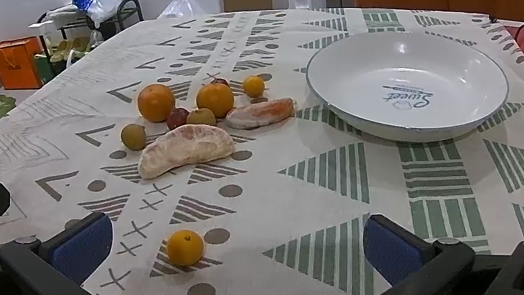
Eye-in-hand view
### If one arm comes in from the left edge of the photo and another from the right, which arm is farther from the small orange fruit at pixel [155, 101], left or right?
right

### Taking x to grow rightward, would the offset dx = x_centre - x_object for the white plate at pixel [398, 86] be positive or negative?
negative

